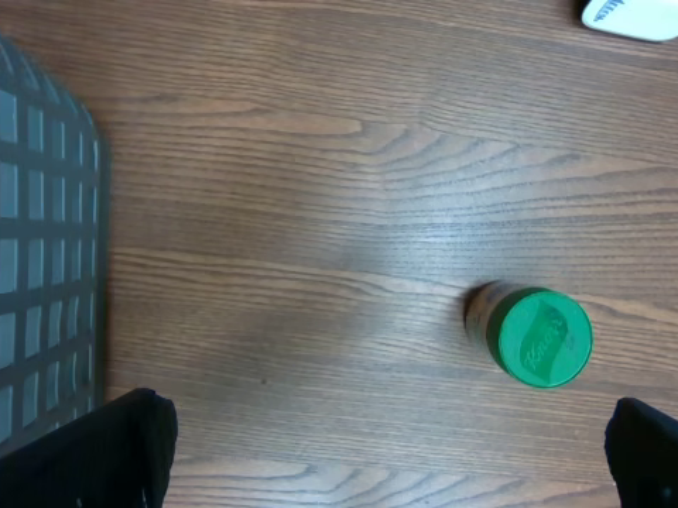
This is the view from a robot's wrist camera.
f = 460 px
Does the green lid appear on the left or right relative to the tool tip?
Right.
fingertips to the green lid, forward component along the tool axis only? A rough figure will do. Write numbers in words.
One hundred eighty millimetres.
